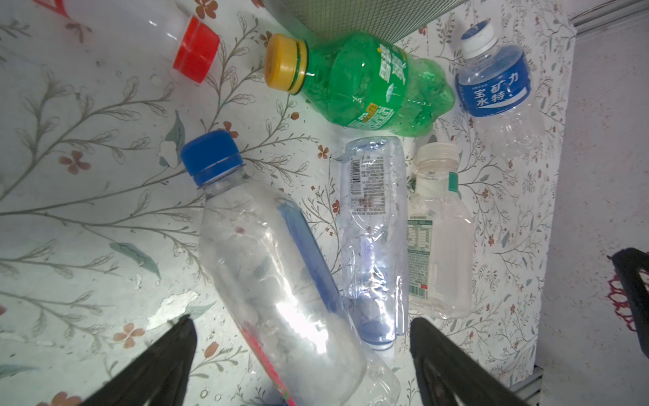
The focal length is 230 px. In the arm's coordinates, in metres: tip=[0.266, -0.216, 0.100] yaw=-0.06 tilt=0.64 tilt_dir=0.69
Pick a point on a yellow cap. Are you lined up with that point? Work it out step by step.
Yellow cap: at (281, 61)
Going straight down, the gripper lands at: (283, 300)
Gap right in the image: about 0.009 m
Gap up in the image: about 0.129 m
Image right, in the arm's axes = (cos(yaw), sin(yaw)) = (cos(-0.06), sin(-0.06)) = (0.998, -0.060)
Image up, in the arm's axes = (-sin(yaw), cos(yaw)) = (0.060, 0.998)
Move = gap right * image right + gap up * image up = 0.009 * (0.998, -0.060) + 0.129 * (0.060, 0.998) = (0.017, 0.128) m
Goal = tip + move = (0.266, -0.216) + (0.017, 0.128) = (0.283, -0.088) m
Length of the move = sqrt(0.017^2 + 0.128^2) = 0.129 m
Lined up (within 0.02 m)? 0.129 >= 0.02, so no
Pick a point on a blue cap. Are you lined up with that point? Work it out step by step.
Blue cap: at (210, 155)
Going straight down, the gripper lands at: (283, 300)
Gap right in the image: about -0.031 m
Gap up in the image: about 0.072 m
Image right, in the arm's axes = (cos(yaw), sin(yaw)) = (cos(-0.06), sin(-0.06)) = (0.998, -0.060)
Image up, in the arm's axes = (-sin(yaw), cos(yaw)) = (0.060, 0.998)
Move = gap right * image right + gap up * image up = -0.031 * (0.998, -0.060) + 0.072 * (0.060, 0.998) = (-0.027, 0.074) m
Goal = tip + move = (0.266, -0.216) + (-0.027, 0.074) = (0.239, -0.142) m
Length of the move = sqrt((-0.027)^2 + 0.074^2) = 0.079 m
Lined up (within 0.02 m)? 0.079 >= 0.02, so no
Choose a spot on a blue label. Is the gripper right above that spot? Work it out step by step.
Blue label: at (492, 93)
Going straight down, the gripper lands at: (283, 300)
Gap right in the image: about 0.264 m
Gap up in the image: about 0.156 m
Image right, in the arm's axes = (cos(yaw), sin(yaw)) = (cos(-0.06), sin(-0.06)) = (0.998, -0.060)
Image up, in the arm's axes = (-sin(yaw), cos(yaw)) = (0.060, 0.998)
Move = gap right * image right + gap up * image up = 0.264 * (0.998, -0.060) + 0.156 * (0.060, 0.998) = (0.273, 0.140) m
Goal = tip + move = (0.266, -0.216) + (0.273, 0.140) = (0.539, -0.076) m
Length of the move = sqrt(0.273^2 + 0.140^2) = 0.307 m
Lined up (within 0.02 m)? 0.307 >= 0.02, so no
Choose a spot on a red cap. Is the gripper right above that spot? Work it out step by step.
Red cap: at (196, 49)
Going straight down, the gripper lands at: (283, 300)
Gap right in the image: about -0.036 m
Gap up in the image: about 0.130 m
Image right, in the arm's axes = (cos(yaw), sin(yaw)) = (cos(-0.06), sin(-0.06)) = (0.998, -0.060)
Image up, in the arm's axes = (-sin(yaw), cos(yaw)) = (0.060, 0.998)
Move = gap right * image right + gap up * image up = -0.036 * (0.998, -0.060) + 0.130 * (0.060, 0.998) = (-0.028, 0.132) m
Goal = tip + move = (0.266, -0.216) + (-0.028, 0.132) = (0.238, -0.084) m
Length of the move = sqrt((-0.028)^2 + 0.132^2) = 0.135 m
Lined up (within 0.02 m)? 0.135 >= 0.02, so no
